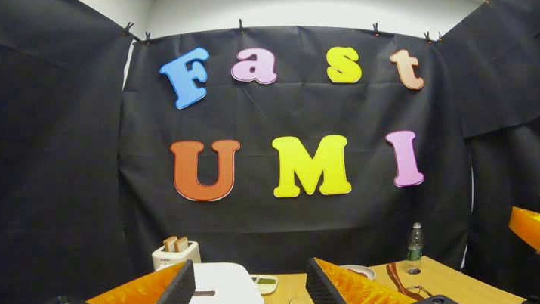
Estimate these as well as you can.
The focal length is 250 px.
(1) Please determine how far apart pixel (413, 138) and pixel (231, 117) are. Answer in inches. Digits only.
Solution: 34.1
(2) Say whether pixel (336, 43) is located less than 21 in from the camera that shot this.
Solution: no
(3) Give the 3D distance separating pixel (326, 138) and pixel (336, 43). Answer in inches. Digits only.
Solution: 23.1
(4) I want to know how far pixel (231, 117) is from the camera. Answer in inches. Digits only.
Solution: 42.1
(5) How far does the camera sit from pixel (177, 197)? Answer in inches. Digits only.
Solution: 38.5
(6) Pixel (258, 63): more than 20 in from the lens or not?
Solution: yes
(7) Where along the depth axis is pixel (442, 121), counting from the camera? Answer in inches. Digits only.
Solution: 39.8
